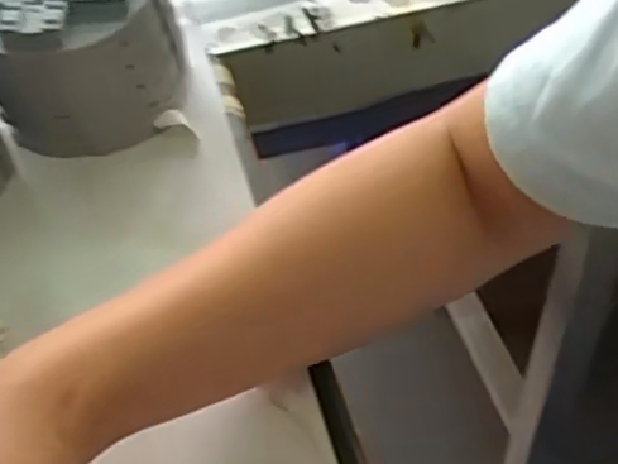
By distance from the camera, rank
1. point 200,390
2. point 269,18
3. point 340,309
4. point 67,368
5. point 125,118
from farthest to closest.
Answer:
1. point 269,18
2. point 125,118
3. point 340,309
4. point 200,390
5. point 67,368

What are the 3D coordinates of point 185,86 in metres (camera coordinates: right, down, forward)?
(-0.069, -0.080, 0.452)

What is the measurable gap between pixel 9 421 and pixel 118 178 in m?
0.23

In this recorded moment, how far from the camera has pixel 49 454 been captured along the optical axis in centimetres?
21.0

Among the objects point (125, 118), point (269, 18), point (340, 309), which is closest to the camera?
point (340, 309)

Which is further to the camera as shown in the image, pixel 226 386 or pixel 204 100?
pixel 204 100

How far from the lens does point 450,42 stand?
1.743 feet

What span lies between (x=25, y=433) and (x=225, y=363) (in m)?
0.09

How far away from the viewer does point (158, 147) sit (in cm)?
43.1

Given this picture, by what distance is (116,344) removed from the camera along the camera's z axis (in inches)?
9.28

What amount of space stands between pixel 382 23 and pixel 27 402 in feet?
1.19

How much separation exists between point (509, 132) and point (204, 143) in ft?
0.62

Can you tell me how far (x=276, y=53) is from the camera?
0.50 m

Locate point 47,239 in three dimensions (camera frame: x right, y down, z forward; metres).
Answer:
(-0.130, 0.004, 0.398)

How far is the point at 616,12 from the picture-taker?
0.26 m

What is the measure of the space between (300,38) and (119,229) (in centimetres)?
16.9

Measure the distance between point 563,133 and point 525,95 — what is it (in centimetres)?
2.2

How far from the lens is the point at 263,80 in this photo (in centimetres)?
51.4

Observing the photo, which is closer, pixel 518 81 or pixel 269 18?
pixel 518 81

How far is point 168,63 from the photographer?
44.3 centimetres

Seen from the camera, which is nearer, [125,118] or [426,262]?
[426,262]

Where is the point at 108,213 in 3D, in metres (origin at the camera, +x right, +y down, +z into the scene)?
(-0.104, -0.010, 0.417)

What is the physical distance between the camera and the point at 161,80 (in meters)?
0.44
